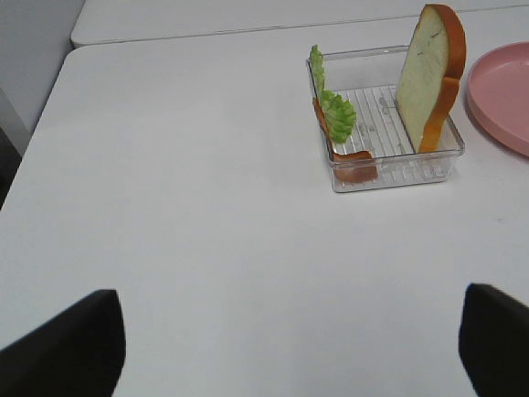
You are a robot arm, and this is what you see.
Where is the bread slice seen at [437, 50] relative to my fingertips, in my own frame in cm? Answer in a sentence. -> To land the fingertips on the bread slice seen at [437, 50], translate the gripper 14.5 cm to the right, 5.1 cm up and 35.3 cm forward.
